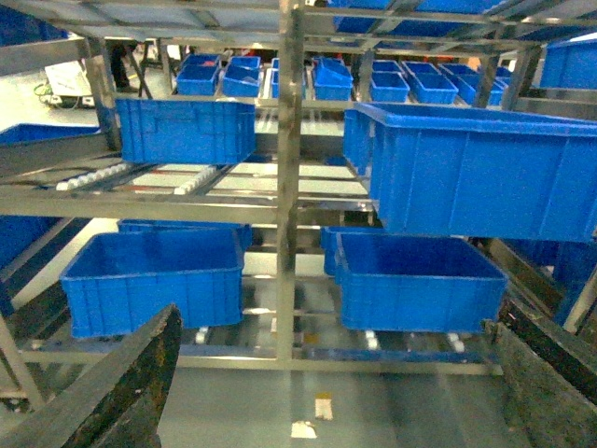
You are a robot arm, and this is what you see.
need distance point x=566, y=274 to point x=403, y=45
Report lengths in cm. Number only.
86.6
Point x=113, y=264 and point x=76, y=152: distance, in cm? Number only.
35.3
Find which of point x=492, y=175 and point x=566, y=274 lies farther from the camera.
point x=566, y=274
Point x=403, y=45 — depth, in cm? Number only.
116.3
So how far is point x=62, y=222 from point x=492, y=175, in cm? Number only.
115.8
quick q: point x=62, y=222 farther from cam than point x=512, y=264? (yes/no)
No.
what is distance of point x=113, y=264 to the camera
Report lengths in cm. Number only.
114.3
